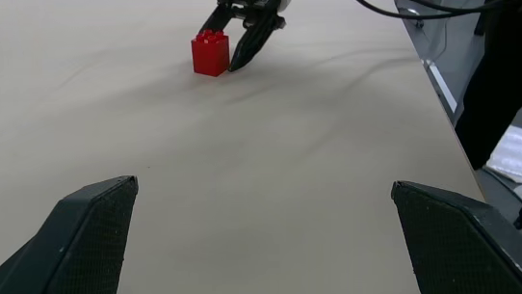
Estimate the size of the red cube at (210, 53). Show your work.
True span ≈ 5.0 cm
Edges: (209, 30), (211, 75)
Span in pixels = √((211 − 209)² + (75 − 30)²) = 45 px
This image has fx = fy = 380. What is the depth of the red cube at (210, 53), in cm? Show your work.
Distance from the camera = focal length × true span ÷ span in pixels = 380 × 5.0 ÷ 45 = 42.2 cm
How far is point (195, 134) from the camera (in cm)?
34.5
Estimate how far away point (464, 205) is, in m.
0.075
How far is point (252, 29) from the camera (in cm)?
42.1
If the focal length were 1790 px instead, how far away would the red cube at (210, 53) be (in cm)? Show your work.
Distance from the camera = focal length × true span ÷ span in pixels = 1790 × 5.0 ÷ 45 = 198.9 cm
